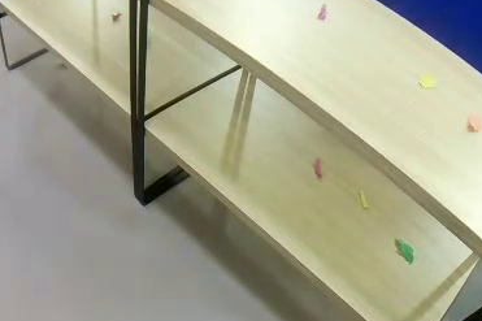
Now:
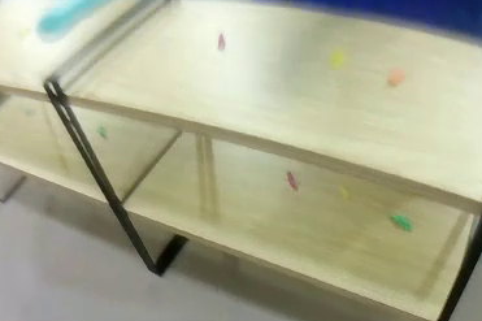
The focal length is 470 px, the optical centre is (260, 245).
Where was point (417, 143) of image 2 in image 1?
[478, 194]
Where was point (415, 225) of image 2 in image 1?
[417, 259]
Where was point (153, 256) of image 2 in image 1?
[145, 184]
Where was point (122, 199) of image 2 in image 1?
[146, 116]
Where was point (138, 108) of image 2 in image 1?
[223, 39]
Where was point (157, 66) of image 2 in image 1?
[253, 7]
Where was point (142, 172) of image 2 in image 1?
[174, 98]
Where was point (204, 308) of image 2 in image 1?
[176, 254]
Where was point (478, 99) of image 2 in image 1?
out of view
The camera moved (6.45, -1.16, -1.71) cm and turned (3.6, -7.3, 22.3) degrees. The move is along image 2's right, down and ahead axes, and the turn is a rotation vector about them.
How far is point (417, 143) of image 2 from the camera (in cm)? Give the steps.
Same point in image 1: (478, 194)
Lens distortion: too large to triangulate
Depth by eye: about 32.1 cm
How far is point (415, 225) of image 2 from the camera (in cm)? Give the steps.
Same point in image 1: (417, 259)
Lens distortion: too large to triangulate
Depth by eye: about 49.4 cm
